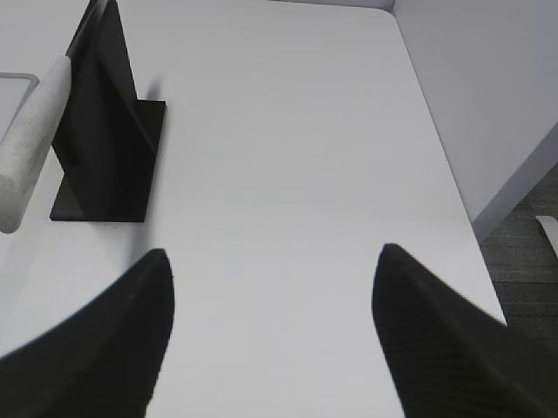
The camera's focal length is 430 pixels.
> Find the distance between the point at x=458, y=284 and the camera. [centimetres] Just the number.
37.9
> What is the distance between the camera and the point at x=374, y=205, in centimetres? Just the number.
42.1
> Seen from the camera, which is farther off, the point at x=211, y=273 or the point at x=540, y=359?
point at x=211, y=273
